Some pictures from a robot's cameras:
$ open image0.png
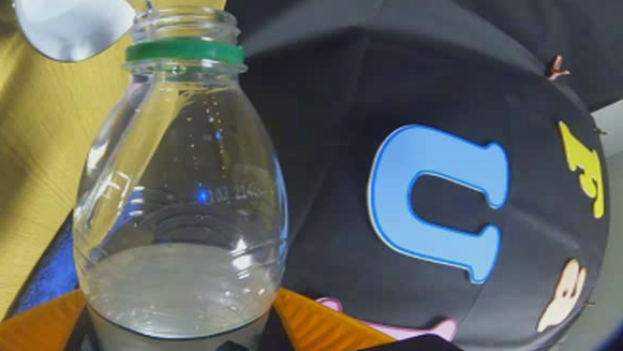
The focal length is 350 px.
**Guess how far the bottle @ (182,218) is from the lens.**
8.4 centimetres

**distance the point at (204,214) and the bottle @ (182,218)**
0.6 centimetres

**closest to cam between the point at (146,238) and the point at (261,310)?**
the point at (146,238)

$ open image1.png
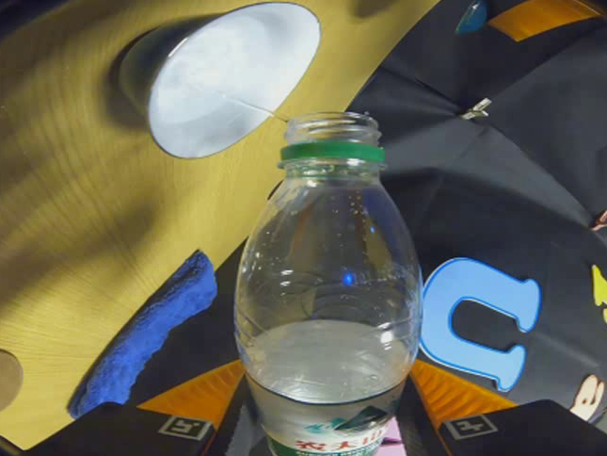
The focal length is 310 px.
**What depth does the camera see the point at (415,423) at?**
8.3 centimetres

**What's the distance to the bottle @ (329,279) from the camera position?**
8.8 centimetres

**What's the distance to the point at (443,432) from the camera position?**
6.4 centimetres

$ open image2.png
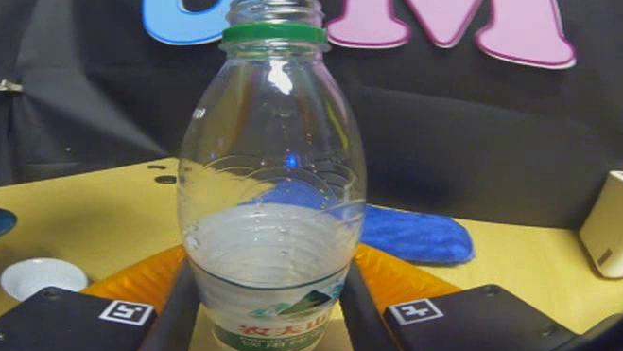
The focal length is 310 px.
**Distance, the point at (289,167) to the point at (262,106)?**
2.2 centimetres

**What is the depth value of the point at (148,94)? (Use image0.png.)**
8.5 centimetres

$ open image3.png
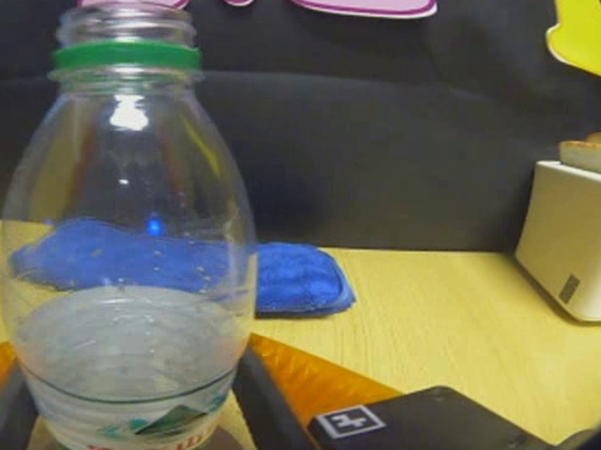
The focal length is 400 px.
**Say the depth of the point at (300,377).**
11.7 centimetres

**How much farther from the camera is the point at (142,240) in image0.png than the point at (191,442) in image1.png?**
2.2 centimetres

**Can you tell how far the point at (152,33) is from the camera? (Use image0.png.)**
8.6 centimetres

